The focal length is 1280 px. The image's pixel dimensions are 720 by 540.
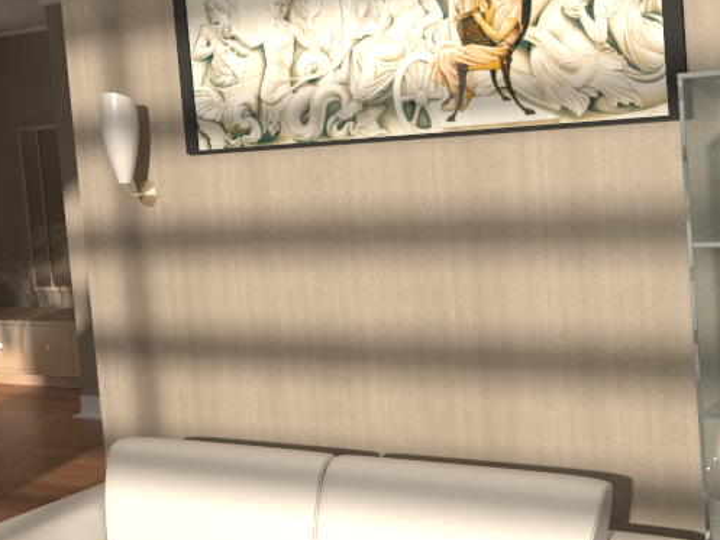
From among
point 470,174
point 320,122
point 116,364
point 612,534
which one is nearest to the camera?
point 612,534

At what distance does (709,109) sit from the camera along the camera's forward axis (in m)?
2.48

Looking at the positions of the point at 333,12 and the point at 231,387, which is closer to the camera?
the point at 333,12

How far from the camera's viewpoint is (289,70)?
3.58 metres

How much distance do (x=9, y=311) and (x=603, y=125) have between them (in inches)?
259

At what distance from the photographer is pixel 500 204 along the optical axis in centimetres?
329

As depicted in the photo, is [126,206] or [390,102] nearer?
[390,102]

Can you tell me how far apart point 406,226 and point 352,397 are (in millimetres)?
527

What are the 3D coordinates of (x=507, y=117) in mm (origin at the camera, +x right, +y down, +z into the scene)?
(373, -384, 3233)

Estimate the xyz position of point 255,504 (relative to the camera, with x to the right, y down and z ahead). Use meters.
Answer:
(-0.26, 0.59, 3.26)

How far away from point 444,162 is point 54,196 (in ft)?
19.7

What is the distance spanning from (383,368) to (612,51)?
3.56ft

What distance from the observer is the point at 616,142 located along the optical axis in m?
3.10

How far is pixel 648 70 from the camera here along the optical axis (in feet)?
9.90

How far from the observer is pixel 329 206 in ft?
11.8

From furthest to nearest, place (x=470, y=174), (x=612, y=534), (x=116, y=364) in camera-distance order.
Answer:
(x=116, y=364) > (x=470, y=174) > (x=612, y=534)

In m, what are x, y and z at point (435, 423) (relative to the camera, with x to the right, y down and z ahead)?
(0.20, 0.41, 3.49)

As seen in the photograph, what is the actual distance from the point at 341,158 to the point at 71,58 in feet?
3.49

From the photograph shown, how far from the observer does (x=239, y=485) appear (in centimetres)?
330

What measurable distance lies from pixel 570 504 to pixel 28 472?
160 inches

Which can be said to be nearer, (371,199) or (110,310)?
(371,199)

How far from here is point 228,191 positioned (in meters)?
3.78

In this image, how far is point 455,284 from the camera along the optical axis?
3.40 m
